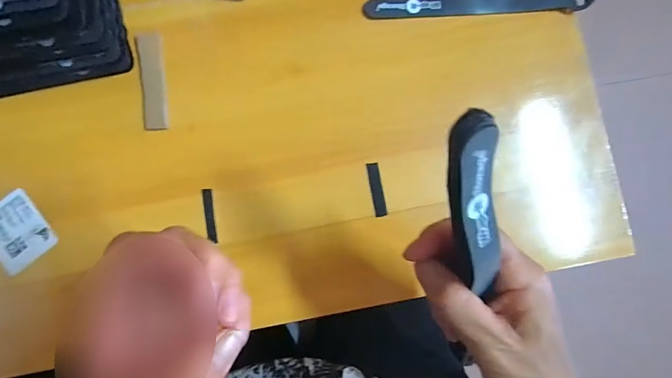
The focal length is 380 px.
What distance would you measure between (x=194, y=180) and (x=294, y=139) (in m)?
0.095

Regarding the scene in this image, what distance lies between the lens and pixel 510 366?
0.204 meters

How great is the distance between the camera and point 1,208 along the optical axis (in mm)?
316

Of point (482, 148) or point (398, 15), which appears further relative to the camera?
point (398, 15)

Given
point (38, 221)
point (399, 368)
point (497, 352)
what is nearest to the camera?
point (497, 352)

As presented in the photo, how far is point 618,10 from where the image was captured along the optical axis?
4.324 ft

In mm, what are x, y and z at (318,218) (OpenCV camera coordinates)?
(-16, 26, 338)

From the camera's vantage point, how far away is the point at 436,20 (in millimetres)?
349

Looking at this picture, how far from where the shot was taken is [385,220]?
334 millimetres

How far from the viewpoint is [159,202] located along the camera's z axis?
321 millimetres

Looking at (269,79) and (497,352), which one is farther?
(269,79)

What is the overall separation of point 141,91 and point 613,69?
5.648 ft

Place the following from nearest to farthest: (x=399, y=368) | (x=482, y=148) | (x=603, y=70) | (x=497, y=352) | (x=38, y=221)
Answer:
(x=482, y=148), (x=497, y=352), (x=38, y=221), (x=399, y=368), (x=603, y=70)

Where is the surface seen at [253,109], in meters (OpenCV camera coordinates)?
(-0.074, -0.071, 0.337)

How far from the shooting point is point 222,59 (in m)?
0.331

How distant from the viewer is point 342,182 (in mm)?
342

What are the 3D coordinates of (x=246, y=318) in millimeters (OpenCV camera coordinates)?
(-44, 62, 183)

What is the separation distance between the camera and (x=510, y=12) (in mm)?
351

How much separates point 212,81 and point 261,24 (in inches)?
2.68

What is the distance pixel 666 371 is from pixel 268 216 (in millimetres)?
1340

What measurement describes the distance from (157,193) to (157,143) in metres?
0.045

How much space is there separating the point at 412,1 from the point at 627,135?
5.128ft

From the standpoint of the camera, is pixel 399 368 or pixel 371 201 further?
pixel 399 368
